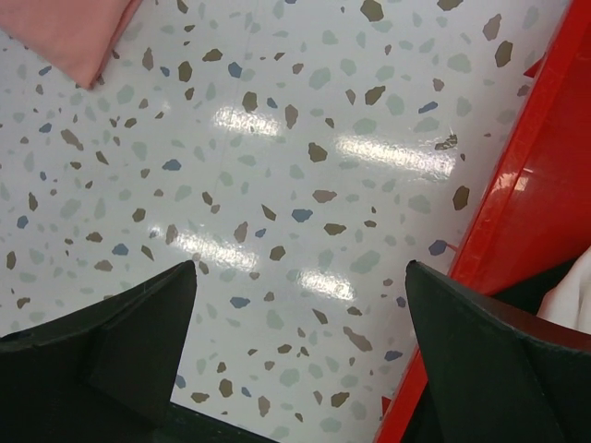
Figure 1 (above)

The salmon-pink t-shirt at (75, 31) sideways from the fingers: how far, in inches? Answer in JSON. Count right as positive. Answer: {"right_in": -8.8}
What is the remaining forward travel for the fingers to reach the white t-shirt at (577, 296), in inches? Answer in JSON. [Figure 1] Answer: {"answer_in": 1.6}
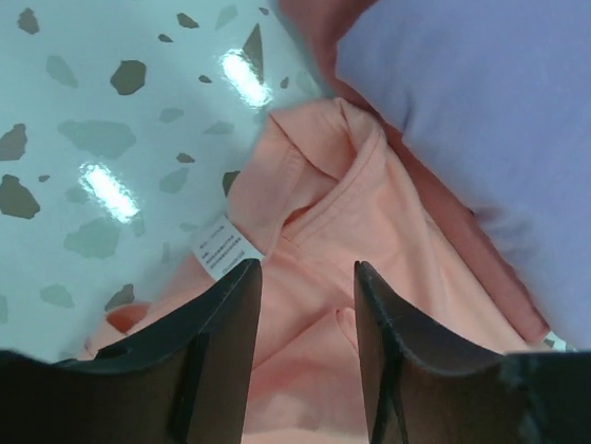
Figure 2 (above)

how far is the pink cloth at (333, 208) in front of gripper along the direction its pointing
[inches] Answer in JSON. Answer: {"answer_in": 1.9}
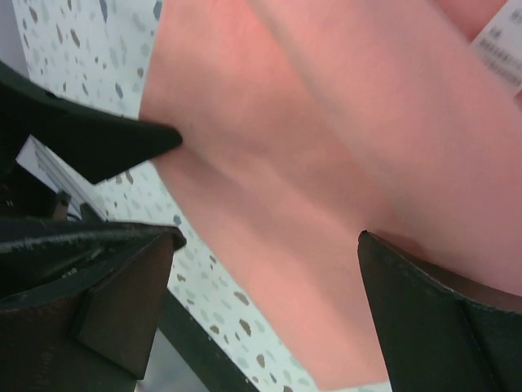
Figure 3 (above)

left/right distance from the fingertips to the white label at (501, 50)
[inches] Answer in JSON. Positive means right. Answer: {"right_in": 3.4}
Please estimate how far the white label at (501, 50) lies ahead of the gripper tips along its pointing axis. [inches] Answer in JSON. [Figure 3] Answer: {"answer_in": 1.4}
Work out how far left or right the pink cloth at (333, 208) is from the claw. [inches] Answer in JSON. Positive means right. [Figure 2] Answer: {"right_in": 0.4}
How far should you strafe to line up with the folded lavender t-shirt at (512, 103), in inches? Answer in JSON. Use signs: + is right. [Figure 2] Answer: {"right_in": 3.6}
